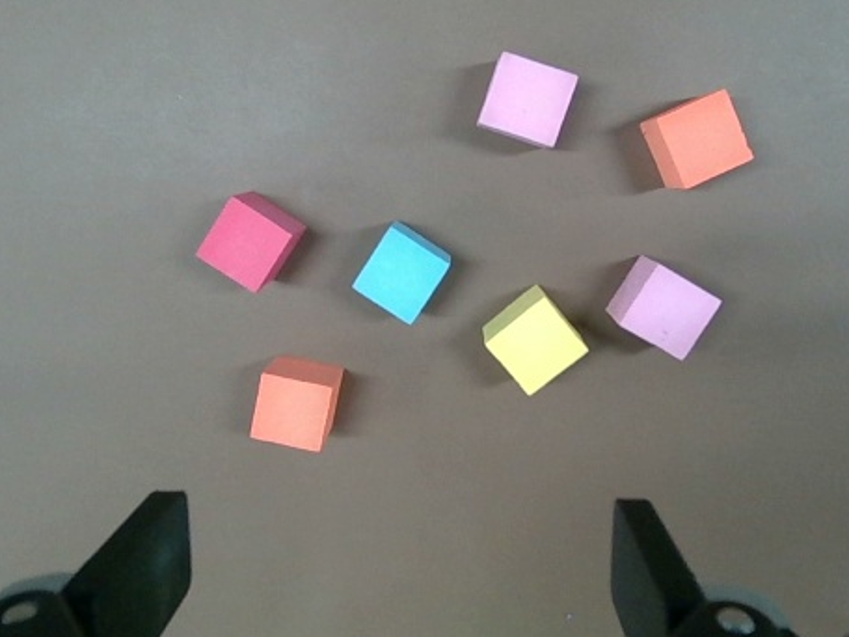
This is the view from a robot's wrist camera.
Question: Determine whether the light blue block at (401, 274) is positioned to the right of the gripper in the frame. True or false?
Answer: false

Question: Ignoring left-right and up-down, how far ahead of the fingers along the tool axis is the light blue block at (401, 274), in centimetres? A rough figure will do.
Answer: 44 centimeters

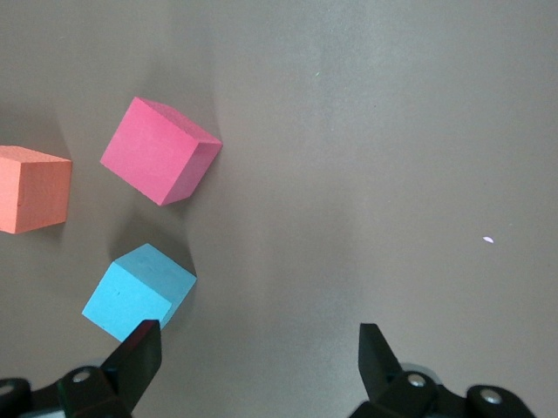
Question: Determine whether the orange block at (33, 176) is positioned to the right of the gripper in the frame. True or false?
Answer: false

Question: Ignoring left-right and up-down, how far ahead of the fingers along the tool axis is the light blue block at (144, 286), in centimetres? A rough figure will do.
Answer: 11 centimeters

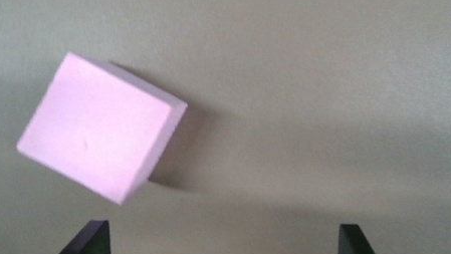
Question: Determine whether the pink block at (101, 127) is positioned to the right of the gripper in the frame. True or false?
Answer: false

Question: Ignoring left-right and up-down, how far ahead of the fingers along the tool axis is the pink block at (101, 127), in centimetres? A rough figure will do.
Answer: 5 centimeters

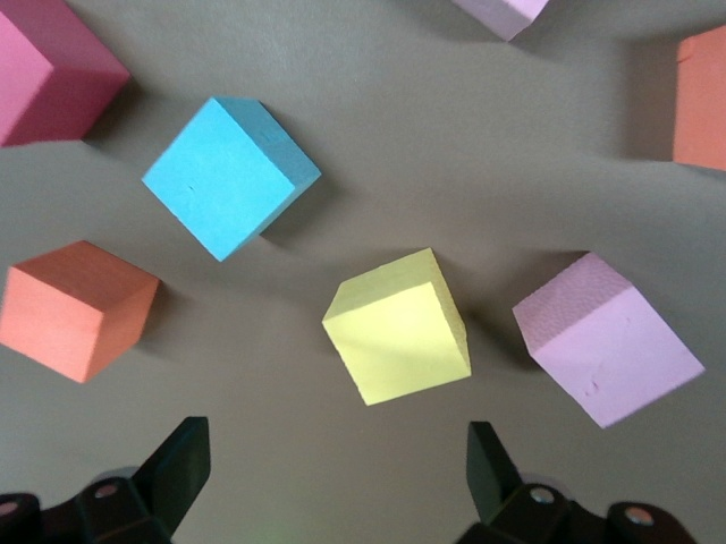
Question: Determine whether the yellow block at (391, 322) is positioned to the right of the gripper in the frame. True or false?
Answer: true

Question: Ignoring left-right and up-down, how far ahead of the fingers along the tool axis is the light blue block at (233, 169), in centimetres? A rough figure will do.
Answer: 6 centimeters

